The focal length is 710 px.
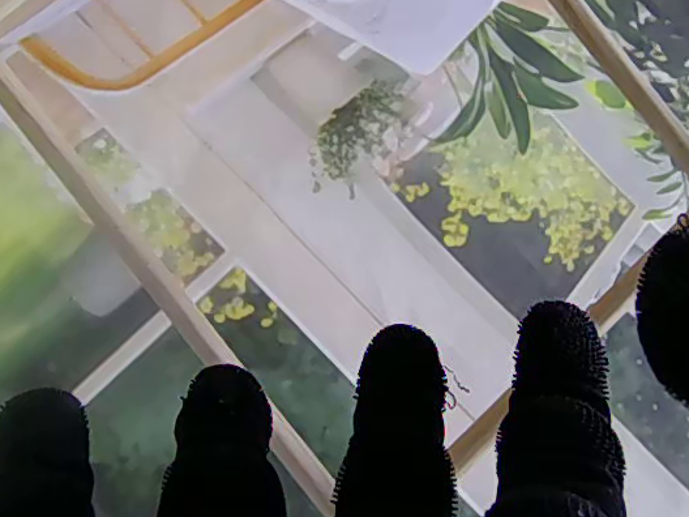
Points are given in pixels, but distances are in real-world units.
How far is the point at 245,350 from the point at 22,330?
14.7 centimetres

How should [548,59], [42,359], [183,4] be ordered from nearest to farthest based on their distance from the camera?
[42,359]
[183,4]
[548,59]

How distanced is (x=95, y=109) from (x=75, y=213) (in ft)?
0.264

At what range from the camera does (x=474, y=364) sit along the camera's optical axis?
21.88 inches

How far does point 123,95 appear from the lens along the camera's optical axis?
53.5 centimetres

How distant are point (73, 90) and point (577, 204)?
1.377 ft

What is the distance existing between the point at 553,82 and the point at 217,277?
351mm

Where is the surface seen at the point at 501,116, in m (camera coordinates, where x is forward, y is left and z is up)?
(0.610, -0.138, 0.124)

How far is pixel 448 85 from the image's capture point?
600mm

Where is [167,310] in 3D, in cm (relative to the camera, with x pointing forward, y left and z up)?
(39.4, 9.4, -2.7)

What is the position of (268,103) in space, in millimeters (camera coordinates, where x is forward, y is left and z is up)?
(557, 60, 122)

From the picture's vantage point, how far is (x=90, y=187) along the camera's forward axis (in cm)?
38.3

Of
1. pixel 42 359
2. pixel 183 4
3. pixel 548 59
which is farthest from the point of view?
pixel 548 59

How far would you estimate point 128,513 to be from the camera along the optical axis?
0.492 meters

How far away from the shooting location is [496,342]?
565 mm

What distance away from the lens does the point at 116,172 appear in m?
0.523

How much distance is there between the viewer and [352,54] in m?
0.583

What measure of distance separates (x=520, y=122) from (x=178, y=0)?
0.998ft

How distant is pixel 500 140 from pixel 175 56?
0.908 feet

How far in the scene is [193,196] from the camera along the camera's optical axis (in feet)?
1.736

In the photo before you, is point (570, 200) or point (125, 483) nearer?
point (125, 483)

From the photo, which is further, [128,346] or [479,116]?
[479,116]

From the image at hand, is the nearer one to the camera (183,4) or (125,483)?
(125,483)
